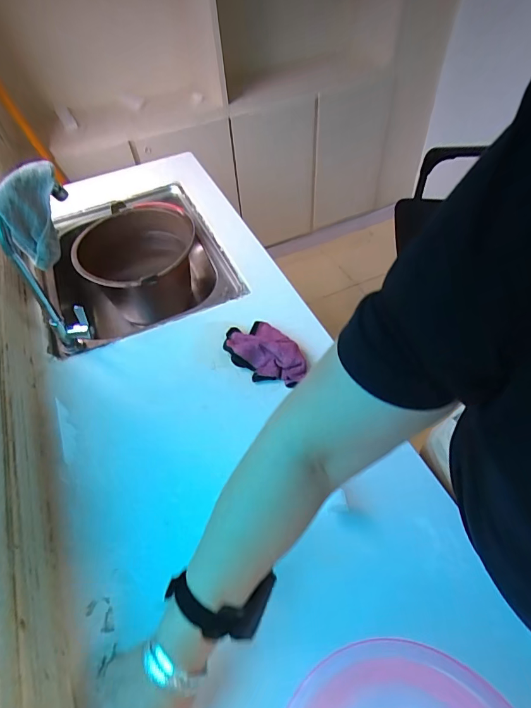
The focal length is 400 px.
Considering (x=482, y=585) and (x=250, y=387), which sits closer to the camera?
(x=482, y=585)

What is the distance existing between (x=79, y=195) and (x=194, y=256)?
43.8cm

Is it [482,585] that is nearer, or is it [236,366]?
[482,585]

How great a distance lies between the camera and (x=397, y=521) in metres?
0.517

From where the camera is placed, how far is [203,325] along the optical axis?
775 mm

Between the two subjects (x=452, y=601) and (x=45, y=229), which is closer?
(x=452, y=601)

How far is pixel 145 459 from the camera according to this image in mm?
596

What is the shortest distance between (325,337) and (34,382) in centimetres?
52.8

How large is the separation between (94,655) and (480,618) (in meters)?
0.443

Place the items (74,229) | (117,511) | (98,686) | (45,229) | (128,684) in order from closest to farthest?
1. (128,684)
2. (98,686)
3. (117,511)
4. (45,229)
5. (74,229)

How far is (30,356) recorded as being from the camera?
74.0 centimetres

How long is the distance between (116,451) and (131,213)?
26.96 inches

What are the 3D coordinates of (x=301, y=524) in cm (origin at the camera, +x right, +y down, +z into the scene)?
(3.2, 15.1, 35.3)

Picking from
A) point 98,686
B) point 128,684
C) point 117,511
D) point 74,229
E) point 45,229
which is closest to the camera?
point 128,684

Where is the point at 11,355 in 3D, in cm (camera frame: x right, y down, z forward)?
(-42.4, 0.3, 66.4)

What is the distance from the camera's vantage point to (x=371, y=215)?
2506 millimetres

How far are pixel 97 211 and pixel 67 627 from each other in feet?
3.035

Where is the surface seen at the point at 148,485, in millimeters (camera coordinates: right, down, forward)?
(-168, 189, 571)

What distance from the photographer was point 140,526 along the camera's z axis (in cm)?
53.7

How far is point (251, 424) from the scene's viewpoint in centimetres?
61.8

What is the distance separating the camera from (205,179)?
1204 millimetres

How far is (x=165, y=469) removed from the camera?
586 millimetres

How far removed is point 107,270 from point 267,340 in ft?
2.851
